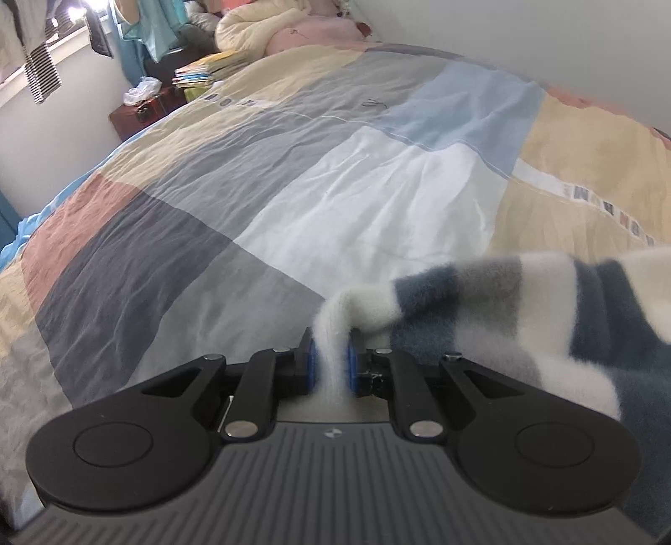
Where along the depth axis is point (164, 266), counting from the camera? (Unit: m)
0.180 m
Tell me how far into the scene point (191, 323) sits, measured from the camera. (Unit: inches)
6.1 in
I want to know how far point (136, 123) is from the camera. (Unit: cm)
110.2 cm
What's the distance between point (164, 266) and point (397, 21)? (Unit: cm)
148.1 cm
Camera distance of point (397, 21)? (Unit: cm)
108.3 cm
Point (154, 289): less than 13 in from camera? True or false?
true
